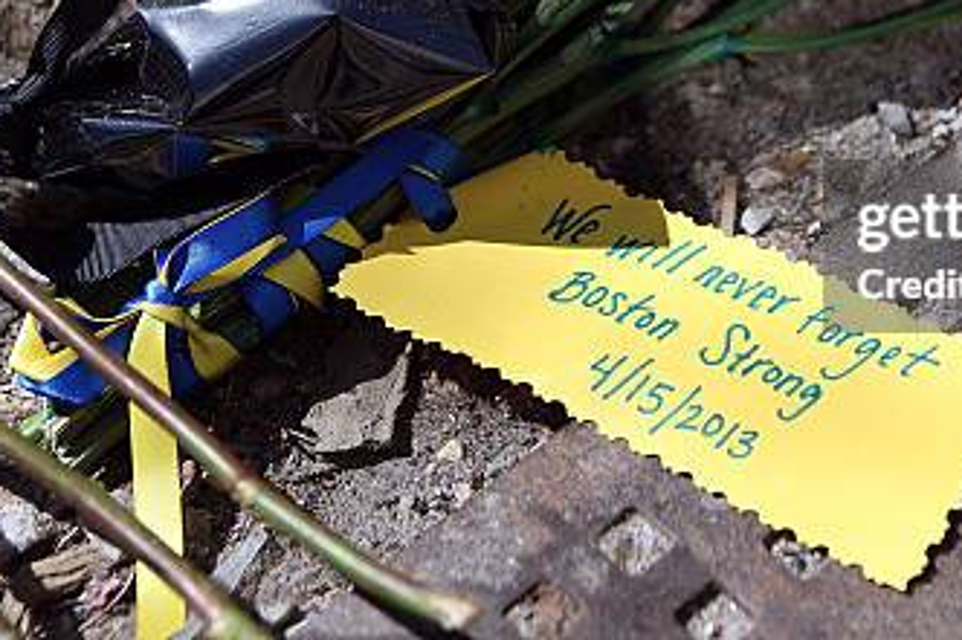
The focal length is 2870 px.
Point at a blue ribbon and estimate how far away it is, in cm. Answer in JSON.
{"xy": [250, 233], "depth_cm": 65.8}
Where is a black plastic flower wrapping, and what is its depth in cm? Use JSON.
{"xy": [227, 68], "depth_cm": 64.1}
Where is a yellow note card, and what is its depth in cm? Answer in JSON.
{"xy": [708, 357], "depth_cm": 66.2}
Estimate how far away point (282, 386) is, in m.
0.673
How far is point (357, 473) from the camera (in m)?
0.656
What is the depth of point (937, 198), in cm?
71.2
